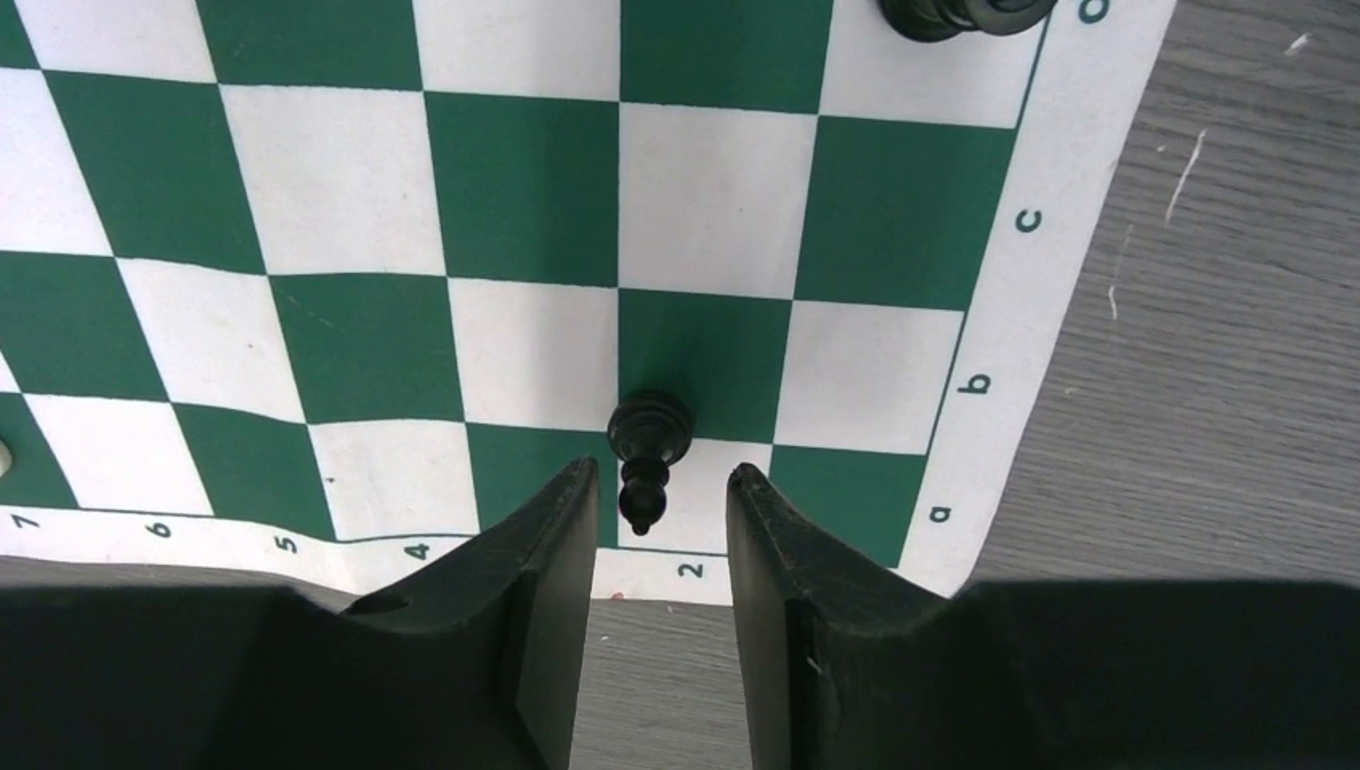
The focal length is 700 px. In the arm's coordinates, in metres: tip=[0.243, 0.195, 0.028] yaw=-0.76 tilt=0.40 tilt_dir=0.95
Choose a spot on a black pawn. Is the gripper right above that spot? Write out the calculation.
Black pawn: pixel (648, 421)
Spot straight below the gripper: (657, 477)
Gap right in the picture ≈ -0.002 m
Gap up in the picture ≈ 0.008 m
Picture right, in the arm's axes = (cos(yaw), sin(yaw)) = (cos(-0.76), sin(-0.76)) = (0.725, -0.689)
Picture up, in the arm's axes = (-sin(yaw), cos(yaw)) = (0.689, 0.725)
Move = gap right · picture right + gap up · picture up = -0.002 · (0.725, -0.689) + 0.008 · (0.689, 0.725) = (0.004, 0.007) m
Goal = tip + move = (0.243, 0.195) + (0.004, 0.007) = (0.247, 0.202) m
Length of the move = √(0.004² + 0.007²) = 0.008 m
Lined up (within 0.02 m)? 0.008 < 0.02, so yes
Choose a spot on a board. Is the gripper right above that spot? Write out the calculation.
Board: pixel (393, 225)
Spot straight below the gripper: (657, 477)
Gap right in the picture ≈ -0.055 m
Gap up in the picture ≈ 0.050 m
Picture right, in the arm's axes = (cos(yaw), sin(yaw)) = (cos(-0.76), sin(-0.76)) = (0.725, -0.689)
Picture up, in the arm's axes = (-sin(yaw), cos(yaw)) = (0.689, 0.725)
Move = gap right · picture right + gap up · picture up = -0.055 · (0.725, -0.689) + 0.050 · (0.689, 0.725) = (-0.005, 0.074) m
Goal = tip + move = (0.243, 0.195) + (-0.005, 0.074) = (0.238, 0.269) m
Length of the move = √((-0.005)² + 0.074²) = 0.074 m
Lined up (within 0.02 m)? 0.074 ≥ 0.02, so no
